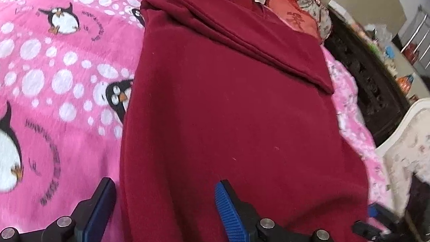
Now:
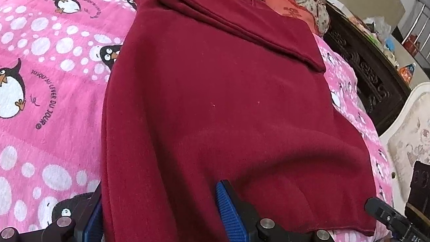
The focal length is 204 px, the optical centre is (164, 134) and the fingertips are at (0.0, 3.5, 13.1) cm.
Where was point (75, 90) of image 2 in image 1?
[81, 150]
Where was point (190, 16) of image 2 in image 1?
[204, 35]
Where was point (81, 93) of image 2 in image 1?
[89, 155]
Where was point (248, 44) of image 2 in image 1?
[264, 68]
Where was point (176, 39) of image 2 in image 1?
[192, 68]
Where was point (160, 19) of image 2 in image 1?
[173, 43]
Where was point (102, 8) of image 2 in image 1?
[105, 25]
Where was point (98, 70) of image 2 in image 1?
[105, 120]
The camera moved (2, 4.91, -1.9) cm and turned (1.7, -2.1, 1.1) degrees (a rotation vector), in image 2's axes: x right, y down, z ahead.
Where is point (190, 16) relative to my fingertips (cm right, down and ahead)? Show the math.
In image 1: (204, 35)
Lens distortion: too large to triangulate
Depth by eye ≈ 26.1 cm
Right of the camera ≈ 3.9 cm
Down from the camera ≈ -17.3 cm
Offset = (right, down, depth) − fingertips = (3.9, -17.3, 26.1) − (0.0, 3.5, 13.1) = (3.9, -20.8, 13.0) cm
Between the fingers? no
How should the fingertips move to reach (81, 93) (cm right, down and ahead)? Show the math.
In image 1: (89, 155)
Lens distortion: small
Corrected for the turn = (89, 155) rotated by (-1.7, 2.1, -1.1) degrees = (98, 162)
Parallax in y = 162 − 93 = 69 px
Pixels from centre = 162 − 134 = 28 px
Depth = (focal length × move down − pixels from centre × move ahead) ÷ parallax = (204 × 4.91 − 28 × (-1.9)) ÷ 69 = (1001.64 − (-53.2)) ÷ 69 = 1054.84 ÷ 69 = 15.3 cm
Right of the camera ≈ -6.6 cm
Down from the camera ≈ -3.3 cm
Offset = (right, down, depth) − fingertips = (-6.6, -3.3, 15.3) − (0.0, 3.5, 13.1) = (-6.6, -6.8, 2.2) cm
Between the fingers? no
